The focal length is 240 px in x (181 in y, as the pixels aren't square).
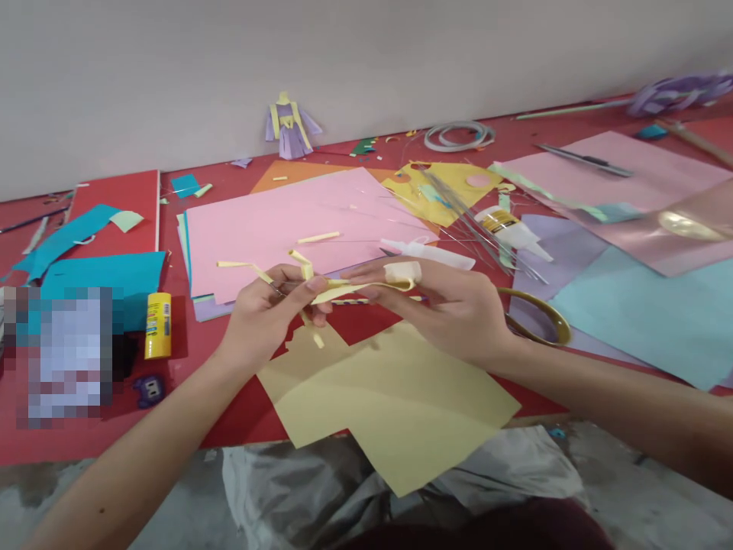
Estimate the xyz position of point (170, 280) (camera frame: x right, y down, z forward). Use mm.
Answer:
(-262, 11, 267)

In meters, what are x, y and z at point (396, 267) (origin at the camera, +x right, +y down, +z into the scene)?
(0.018, -0.007, 0.173)

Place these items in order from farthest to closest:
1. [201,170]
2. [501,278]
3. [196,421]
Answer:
[201,170]
[501,278]
[196,421]

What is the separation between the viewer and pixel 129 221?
0.287 meters

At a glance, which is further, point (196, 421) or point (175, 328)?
point (175, 328)

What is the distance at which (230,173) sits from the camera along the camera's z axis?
14.86 inches

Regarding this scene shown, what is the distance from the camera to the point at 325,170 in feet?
1.298

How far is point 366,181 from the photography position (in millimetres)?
385

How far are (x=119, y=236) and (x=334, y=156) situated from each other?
15.55 inches

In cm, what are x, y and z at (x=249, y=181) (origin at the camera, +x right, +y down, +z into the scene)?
(-19.5, -21.3, 36.9)

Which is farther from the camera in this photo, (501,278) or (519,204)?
(519,204)

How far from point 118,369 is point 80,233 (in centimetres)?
29.4

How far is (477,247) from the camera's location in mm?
342

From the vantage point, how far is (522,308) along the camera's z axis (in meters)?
0.308

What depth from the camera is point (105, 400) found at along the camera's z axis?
0.183 meters

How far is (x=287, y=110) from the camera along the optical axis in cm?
35.2

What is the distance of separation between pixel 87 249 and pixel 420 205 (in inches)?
19.54

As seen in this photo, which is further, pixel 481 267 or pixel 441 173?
pixel 441 173

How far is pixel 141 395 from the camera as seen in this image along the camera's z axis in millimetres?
197

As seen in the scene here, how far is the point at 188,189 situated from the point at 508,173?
0.497 metres

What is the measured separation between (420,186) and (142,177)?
19.07 inches

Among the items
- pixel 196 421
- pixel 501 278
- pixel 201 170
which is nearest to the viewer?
pixel 196 421

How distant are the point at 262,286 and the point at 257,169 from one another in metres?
0.348
